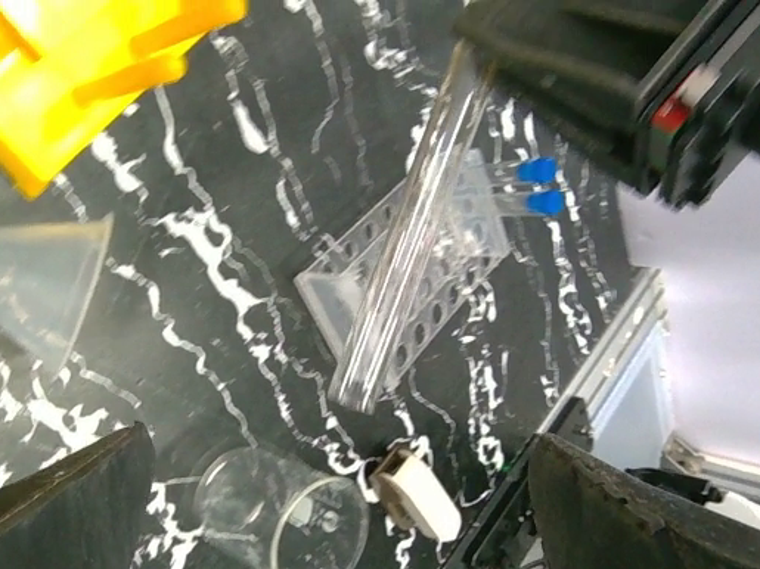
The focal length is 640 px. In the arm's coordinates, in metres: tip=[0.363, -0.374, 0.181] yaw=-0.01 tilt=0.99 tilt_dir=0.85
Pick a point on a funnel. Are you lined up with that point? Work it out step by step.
Funnel: at (19, 271)
Going straight down, the gripper lands at: (62, 350)
Error right in the image ≈ -0.014 m
Error up in the image ≈ 0.033 m
Image right, in the arm's axes = (cos(yaw), sin(yaw)) = (cos(-0.01), sin(-0.01)) = (1.000, -0.010)
Image up, in the arm's axes = (-sin(yaw), cos(yaw)) = (0.010, 1.000)
Move = error right × image right + error up × image up = -0.014 × (1.000, -0.010) + 0.033 × (0.010, 1.000) = (-0.014, 0.033) m
New position = tip + move = (0.363, -0.374) + (-0.014, 0.033) = (0.349, -0.341) m
Distance to move = √((-0.014)² + 0.033²) = 0.036 m
Lined up (within 0.02 m)? 0.036 ≥ 0.02, so no
